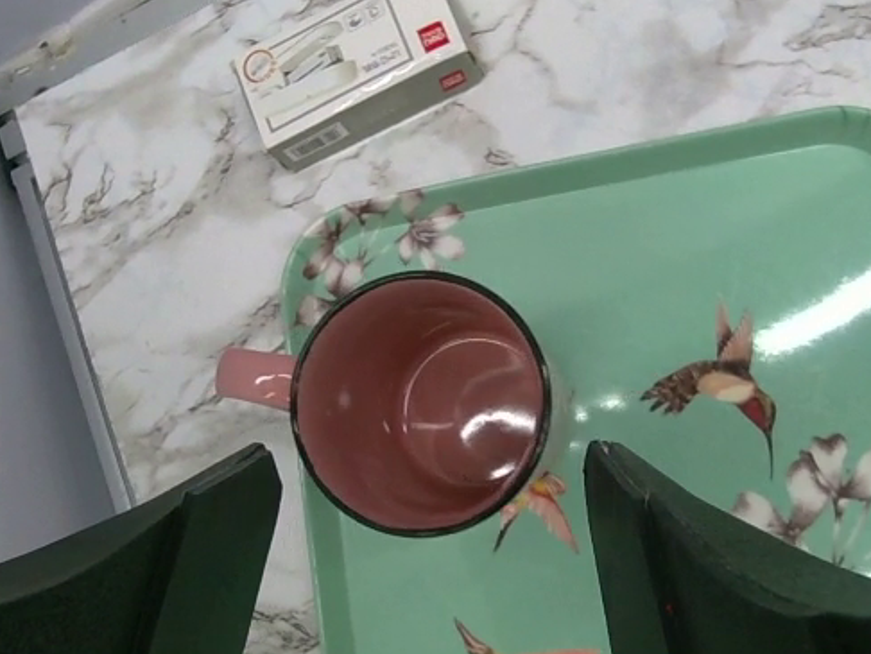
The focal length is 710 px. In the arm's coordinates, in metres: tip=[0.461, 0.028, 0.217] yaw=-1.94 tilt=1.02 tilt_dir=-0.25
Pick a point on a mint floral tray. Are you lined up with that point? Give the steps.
Mint floral tray: pixel (737, 291)
Going straight down, the gripper lands at: (521, 462)
Error right in the picture: about 0.101 m
Error up in the picture: about 0.078 m
Picture right, in the arm's axes = (cos(yaw), sin(yaw)) = (cos(-1.94), sin(-1.94)) = (-0.361, -0.933)
Picture up, in the arm's axes = (-sin(yaw), cos(yaw)) = (0.933, -0.361)
Move = error right * picture right + error up * picture up = 0.101 * (-0.361, -0.933) + 0.078 * (0.933, -0.361) = (0.036, -0.122) m
Goal = tip + move = (0.461, 0.028) + (0.036, -0.122) = (0.497, -0.094) m
Length of the move = sqrt(0.036^2 + (-0.122)^2) = 0.127 m
Lined up (within 0.02 m)? 0.127 >= 0.02, so no
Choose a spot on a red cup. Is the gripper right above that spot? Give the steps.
Red cup: pixel (418, 393)
Going straight down, the gripper lands at: (521, 462)
Error right in the picture: about -0.049 m
Error up in the picture: about 0.032 m
Picture right, in the arm's axes = (cos(yaw), sin(yaw)) = (cos(-1.94), sin(-1.94)) = (-0.361, -0.933)
Picture up, in the arm's axes = (-sin(yaw), cos(yaw)) = (0.933, -0.361)
Move = error right * picture right + error up * picture up = -0.049 * (-0.361, -0.933) + 0.032 * (0.933, -0.361) = (0.048, 0.034) m
Goal = tip + move = (0.461, 0.028) + (0.048, 0.034) = (0.509, 0.062) m
Length of the move = sqrt(0.048^2 + 0.034^2) = 0.059 m
Lined up (within 0.02 m)? 0.059 >= 0.02, so no
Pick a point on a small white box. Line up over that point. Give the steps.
Small white box: pixel (355, 70)
Going straight down, the gripper lands at: (521, 462)
Error right in the picture: about -0.073 m
Error up in the picture: about 0.186 m
Picture right, in the arm's axes = (cos(yaw), sin(yaw)) = (cos(-1.94), sin(-1.94)) = (-0.361, -0.933)
Picture up, in the arm's axes = (-sin(yaw), cos(yaw)) = (0.933, -0.361)
Move = error right * picture right + error up * picture up = -0.073 * (-0.361, -0.933) + 0.186 * (0.933, -0.361) = (0.200, 0.001) m
Goal = tip + move = (0.461, 0.028) + (0.200, 0.001) = (0.661, 0.029) m
Length of the move = sqrt(0.200^2 + 0.001^2) = 0.200 m
Already lined up (within 0.02 m)? 0.200 >= 0.02, so no
